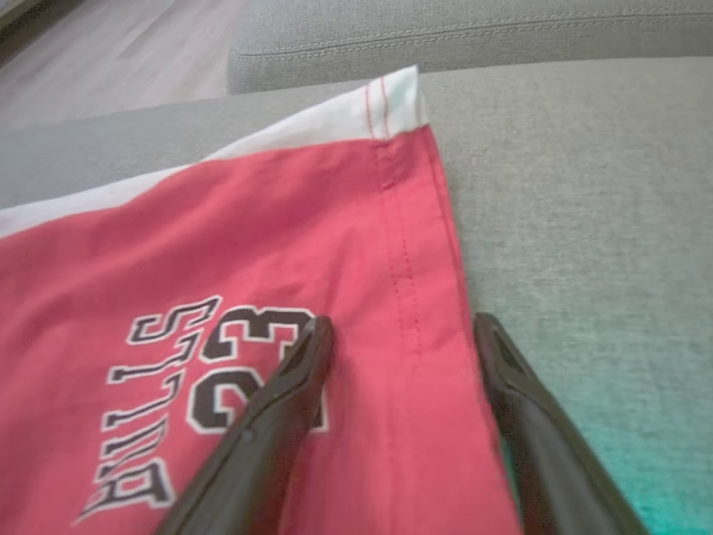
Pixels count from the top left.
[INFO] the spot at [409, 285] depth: 0.101m.
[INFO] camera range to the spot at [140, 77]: 1.284m.
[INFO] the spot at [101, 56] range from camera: 1.501m.
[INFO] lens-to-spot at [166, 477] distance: 0.075m.
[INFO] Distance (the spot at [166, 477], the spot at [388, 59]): 0.347m.
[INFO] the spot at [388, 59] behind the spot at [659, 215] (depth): 0.227m.
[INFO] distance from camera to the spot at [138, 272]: 0.114m.
